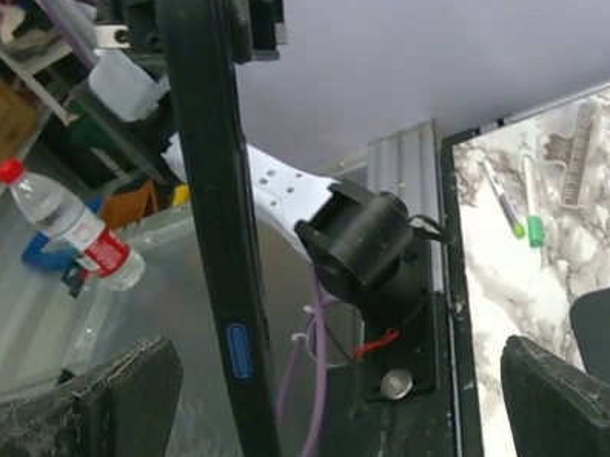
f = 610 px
Along the camera's viewing axis, the spot at pixel <241, 217> is 14.1 centimetres out.
In this image, the depth of the spot at pixel <293, 100> is roughly 78.2 centimetres.
Of the spot at pixel <0, 111> and the spot at pixel <74, 156>, the one sitting further away is the spot at pixel <74, 156>.
Measured in 3D, the distance from the spot at pixel <0, 111> to the spot at pixel <501, 442> is 241.9 centimetres.
The spot at pixel <501, 442> is at a depth of 44.0 centimetres.
The picture puts the spot at pixel <524, 197> at a depth of 59.6 centimetres.
The spot at pixel <293, 100> and the spot at pixel <524, 197> sit about 32.6 centimetres from each other.
As the crow flies, the spot at pixel <241, 217> to the spot at pixel <328, 454> is 42.5 centimetres.
